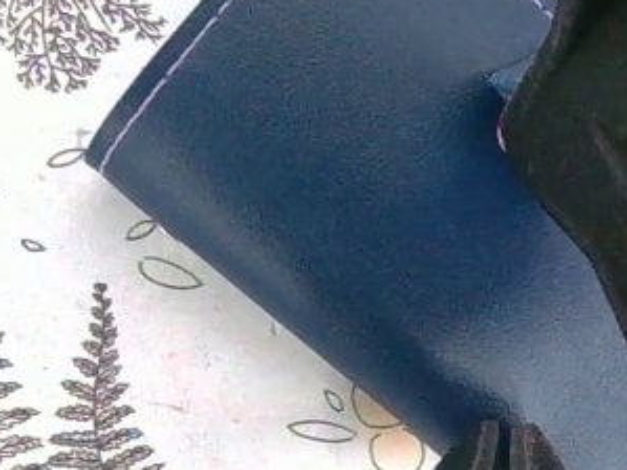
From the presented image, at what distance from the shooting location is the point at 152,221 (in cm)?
15.4

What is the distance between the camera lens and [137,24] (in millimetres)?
160

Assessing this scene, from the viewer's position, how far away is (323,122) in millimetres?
146

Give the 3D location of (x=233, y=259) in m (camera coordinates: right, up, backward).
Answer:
(-0.011, -0.004, -0.145)

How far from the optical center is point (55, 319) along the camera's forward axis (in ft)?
0.490

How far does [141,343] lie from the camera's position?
151 mm

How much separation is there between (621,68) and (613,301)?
3.5 cm

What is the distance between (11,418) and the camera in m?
0.146

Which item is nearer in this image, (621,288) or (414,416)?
(621,288)

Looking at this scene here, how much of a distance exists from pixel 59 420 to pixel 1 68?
0.055 metres

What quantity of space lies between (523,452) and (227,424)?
2.00 inches

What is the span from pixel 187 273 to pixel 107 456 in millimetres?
31

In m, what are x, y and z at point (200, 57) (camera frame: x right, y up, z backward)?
(-0.015, 0.026, -0.143)

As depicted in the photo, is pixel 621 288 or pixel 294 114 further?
pixel 294 114

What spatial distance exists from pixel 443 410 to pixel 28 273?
2.64 inches

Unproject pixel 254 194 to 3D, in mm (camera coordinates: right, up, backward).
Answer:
(-8, 6, -143)

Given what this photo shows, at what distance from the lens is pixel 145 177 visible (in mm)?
143

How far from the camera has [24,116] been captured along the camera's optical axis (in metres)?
0.154

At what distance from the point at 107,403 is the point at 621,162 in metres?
0.089

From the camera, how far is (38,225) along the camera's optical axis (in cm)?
15.1
